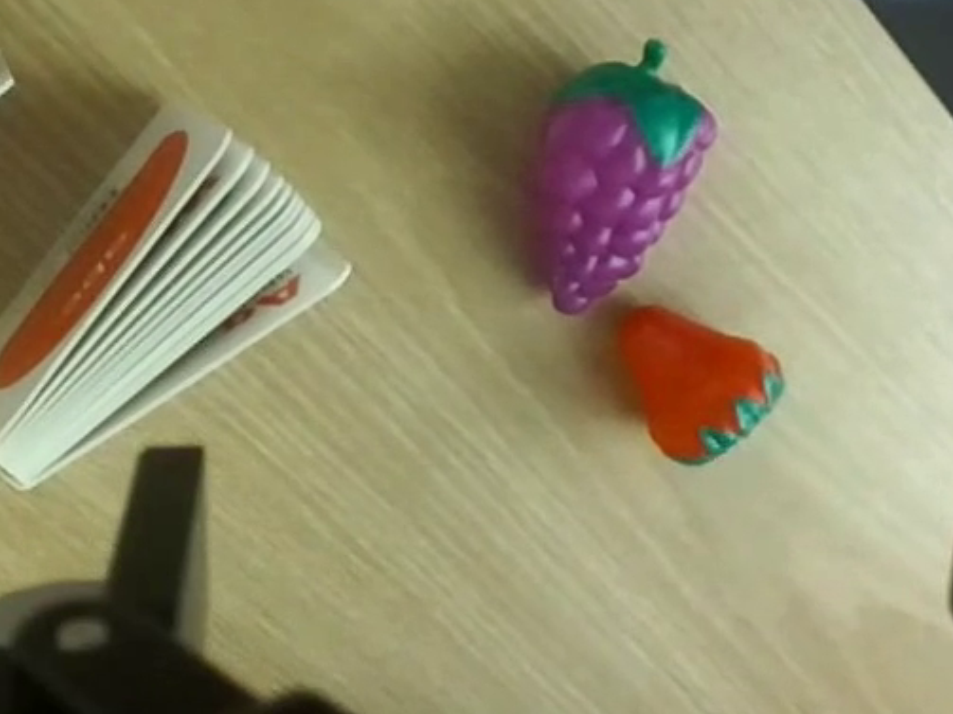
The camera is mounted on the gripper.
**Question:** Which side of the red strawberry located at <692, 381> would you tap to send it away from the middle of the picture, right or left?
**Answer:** left

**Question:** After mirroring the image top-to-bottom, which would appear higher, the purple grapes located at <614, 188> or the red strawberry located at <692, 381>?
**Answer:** the red strawberry

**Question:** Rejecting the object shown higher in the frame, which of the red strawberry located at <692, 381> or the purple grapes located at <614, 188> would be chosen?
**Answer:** the red strawberry

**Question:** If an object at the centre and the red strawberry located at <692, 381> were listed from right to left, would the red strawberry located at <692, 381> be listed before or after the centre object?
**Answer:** before

